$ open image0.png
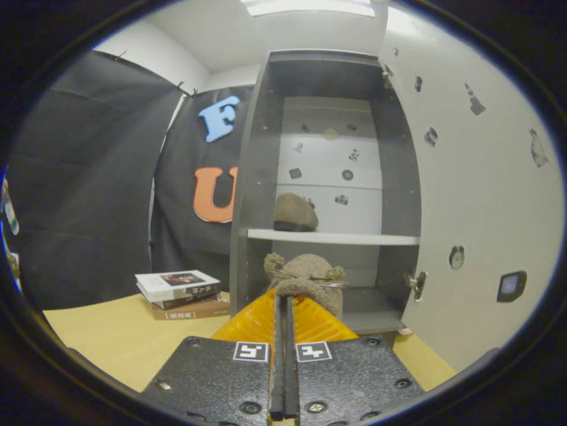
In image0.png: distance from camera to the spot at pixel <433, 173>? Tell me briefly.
0.243m from the camera.
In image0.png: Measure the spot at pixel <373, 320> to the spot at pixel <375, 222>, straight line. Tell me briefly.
Close to 0.349m.
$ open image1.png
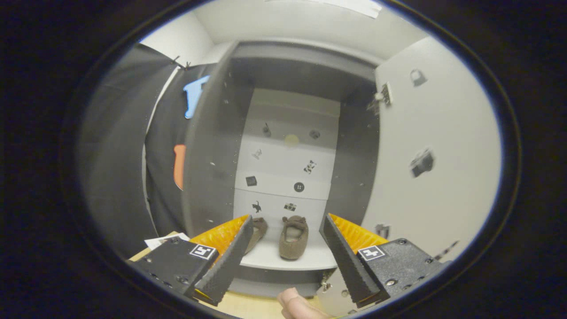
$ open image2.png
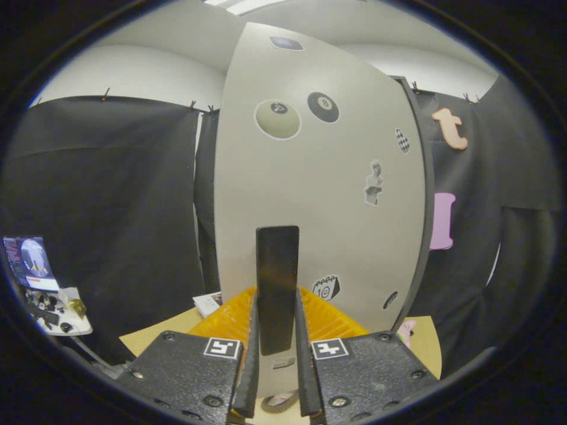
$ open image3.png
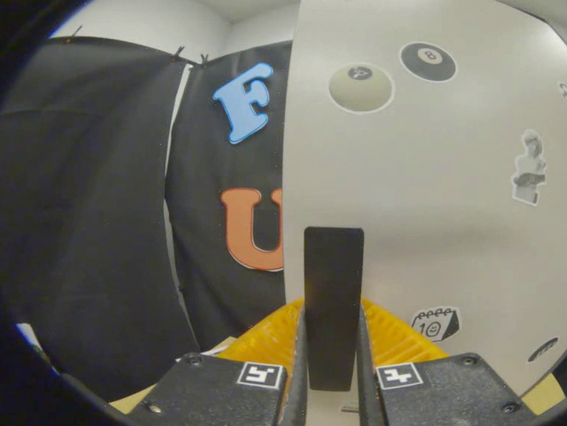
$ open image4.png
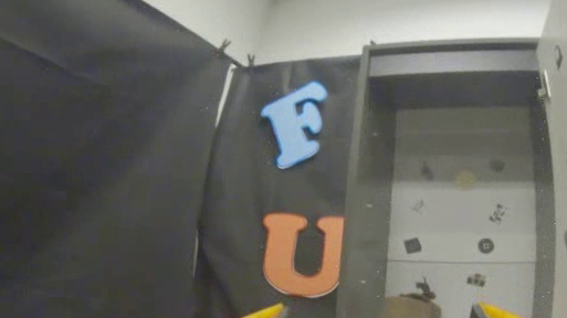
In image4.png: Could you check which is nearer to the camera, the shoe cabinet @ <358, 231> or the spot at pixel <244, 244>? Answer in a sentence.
The shoe cabinet @ <358, 231> is nearer.
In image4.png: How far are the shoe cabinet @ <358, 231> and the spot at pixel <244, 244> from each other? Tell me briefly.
Straight line: 0.645m.
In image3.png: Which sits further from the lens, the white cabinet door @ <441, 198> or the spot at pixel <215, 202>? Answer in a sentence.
The spot at pixel <215, 202> is further.
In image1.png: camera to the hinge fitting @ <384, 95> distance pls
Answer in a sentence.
It's roughly 0.218m from the lens.
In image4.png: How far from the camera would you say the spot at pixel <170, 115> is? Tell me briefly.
1.215m, roughly.
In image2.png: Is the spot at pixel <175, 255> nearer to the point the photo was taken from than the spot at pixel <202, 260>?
yes
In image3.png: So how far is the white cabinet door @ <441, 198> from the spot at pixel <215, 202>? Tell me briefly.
roughly 0.843m
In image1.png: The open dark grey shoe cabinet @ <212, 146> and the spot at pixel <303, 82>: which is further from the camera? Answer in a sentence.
The spot at pixel <303, 82> is deeper.
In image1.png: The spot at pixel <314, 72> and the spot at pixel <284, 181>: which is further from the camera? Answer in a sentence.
I'd go with the spot at pixel <284, 181>.
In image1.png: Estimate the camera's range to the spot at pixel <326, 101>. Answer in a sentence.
The depth is 0.497m.
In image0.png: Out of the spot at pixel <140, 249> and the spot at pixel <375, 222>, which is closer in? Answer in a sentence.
The spot at pixel <375, 222> is nearer the lens.
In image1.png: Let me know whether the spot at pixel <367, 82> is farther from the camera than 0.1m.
yes
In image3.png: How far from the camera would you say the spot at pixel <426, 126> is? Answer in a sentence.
It's 0.144m away.
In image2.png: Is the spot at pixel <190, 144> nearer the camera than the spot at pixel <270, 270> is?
no
